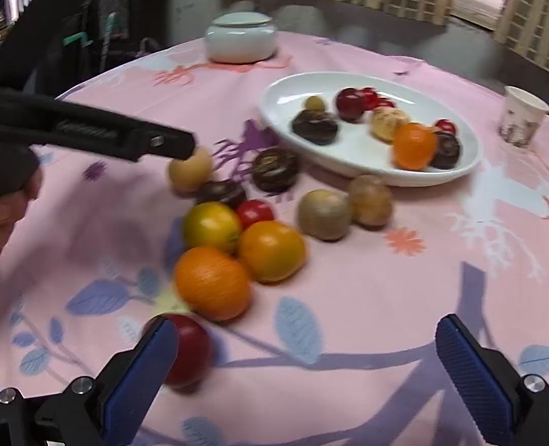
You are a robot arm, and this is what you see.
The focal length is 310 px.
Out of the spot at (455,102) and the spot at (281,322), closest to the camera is the spot at (281,322).
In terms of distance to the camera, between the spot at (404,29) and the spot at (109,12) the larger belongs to the spot at (109,12).
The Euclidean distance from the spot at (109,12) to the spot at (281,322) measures 1.810 m.
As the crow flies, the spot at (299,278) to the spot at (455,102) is 0.440 m.
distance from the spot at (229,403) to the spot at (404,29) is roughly 1.157 m
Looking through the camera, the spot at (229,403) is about 0.144 m away.
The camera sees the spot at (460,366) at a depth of 0.081 m.
